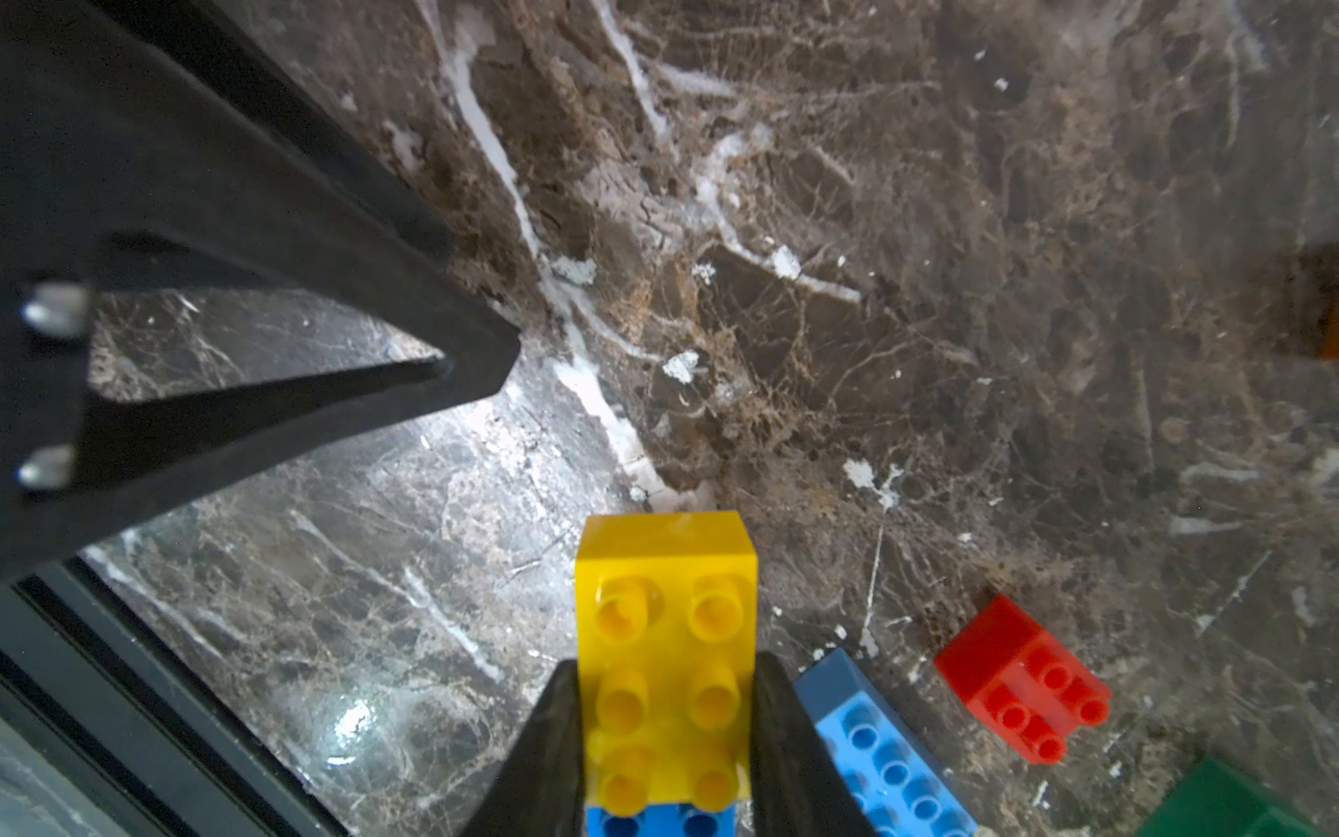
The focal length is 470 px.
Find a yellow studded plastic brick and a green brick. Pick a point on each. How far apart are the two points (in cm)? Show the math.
Yellow studded plastic brick: pixel (667, 570), depth ≈ 8.1 cm
Green brick: pixel (1220, 803), depth ≈ 16.0 cm
Gap across the image ≈ 21.3 cm
Depth gap = 16.0 - 8.1 = 7.9 cm
Total distance = √(gap across the image² + depth gap²) = √(21.3² + 7.9²) = 22.7 cm
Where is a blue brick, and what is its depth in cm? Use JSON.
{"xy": [886, 765], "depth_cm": 13.9}
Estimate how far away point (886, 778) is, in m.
0.142
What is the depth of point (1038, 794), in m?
0.171
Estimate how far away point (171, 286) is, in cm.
10.0
